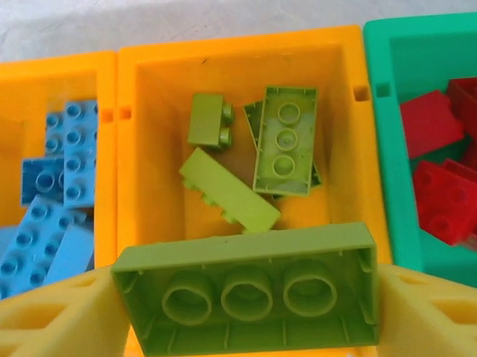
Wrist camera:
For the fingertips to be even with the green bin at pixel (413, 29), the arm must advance 9.4cm.
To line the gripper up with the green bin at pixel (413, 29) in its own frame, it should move 7.7cm right and 6.0cm up.
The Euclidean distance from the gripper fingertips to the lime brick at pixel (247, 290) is 0.8cm.
